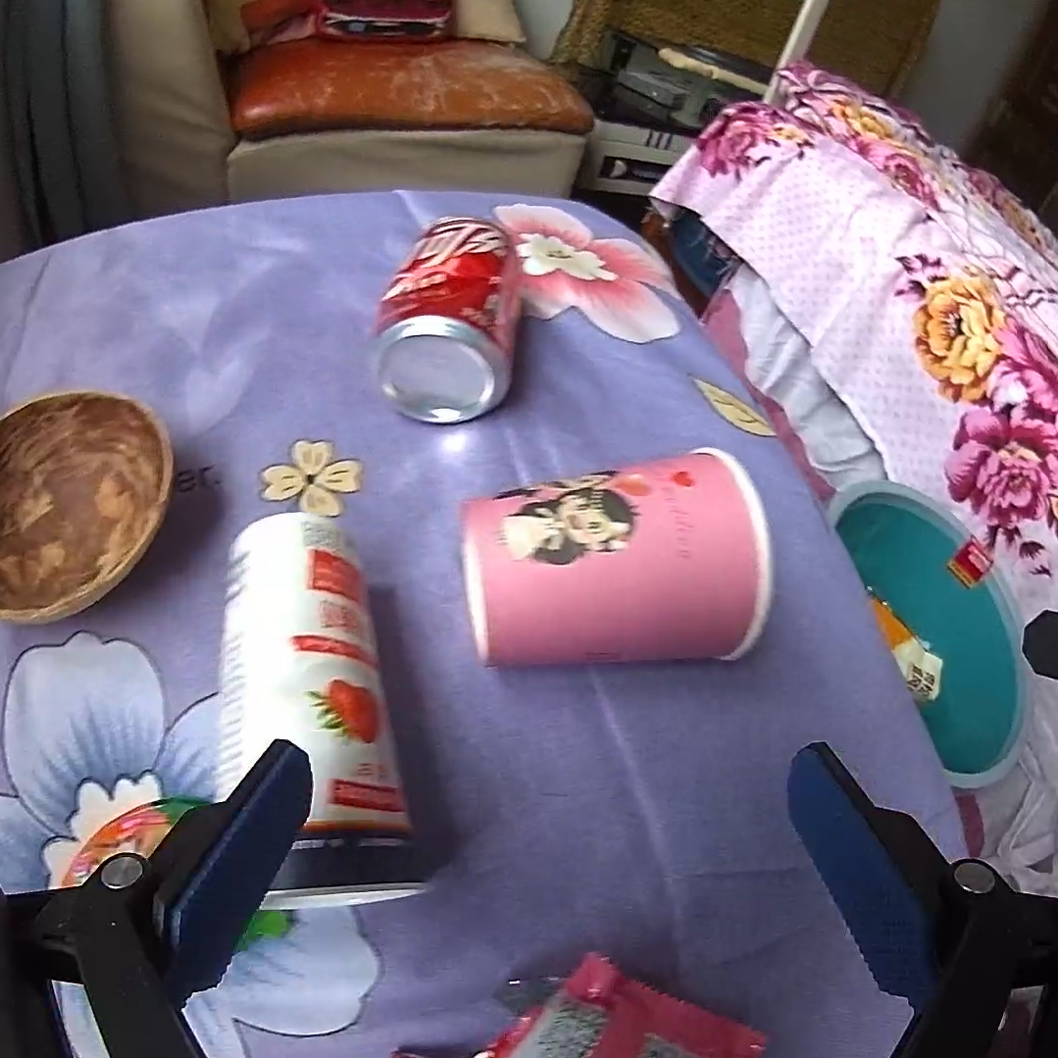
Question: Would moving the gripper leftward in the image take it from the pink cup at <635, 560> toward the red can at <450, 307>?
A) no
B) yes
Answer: B)

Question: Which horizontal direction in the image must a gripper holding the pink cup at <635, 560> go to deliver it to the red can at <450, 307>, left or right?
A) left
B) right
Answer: A)

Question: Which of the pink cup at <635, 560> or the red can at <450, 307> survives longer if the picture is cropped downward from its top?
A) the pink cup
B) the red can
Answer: A)

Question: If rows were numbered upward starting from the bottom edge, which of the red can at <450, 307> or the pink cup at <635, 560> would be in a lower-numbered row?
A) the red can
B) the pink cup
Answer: B)

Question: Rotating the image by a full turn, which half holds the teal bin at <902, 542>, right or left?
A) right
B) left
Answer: A)

